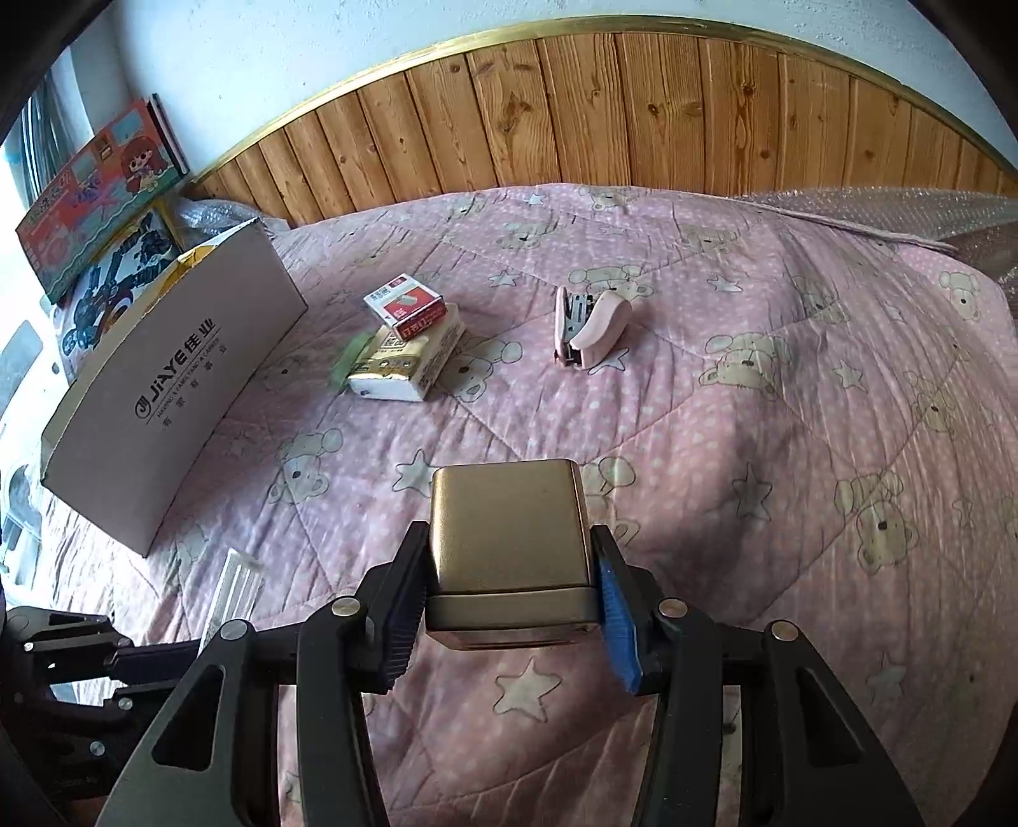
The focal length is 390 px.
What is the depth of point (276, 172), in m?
0.518
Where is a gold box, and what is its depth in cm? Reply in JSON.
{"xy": [510, 535], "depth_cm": 10.5}
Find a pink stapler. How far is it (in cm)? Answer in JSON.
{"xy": [588, 322], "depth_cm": 22.5}
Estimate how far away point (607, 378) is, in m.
0.219
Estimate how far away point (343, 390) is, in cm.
26.7
